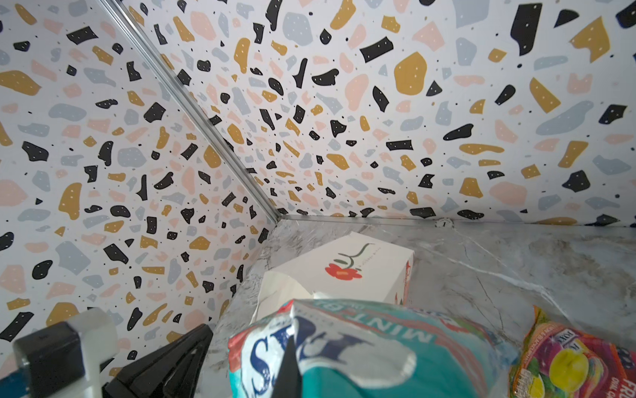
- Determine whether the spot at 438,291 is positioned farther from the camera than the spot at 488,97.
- Yes.
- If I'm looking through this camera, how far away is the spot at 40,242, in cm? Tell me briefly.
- 48.1cm or so.
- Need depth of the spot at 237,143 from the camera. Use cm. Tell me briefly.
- 76.5cm or so.
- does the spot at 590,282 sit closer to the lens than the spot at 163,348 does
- No.
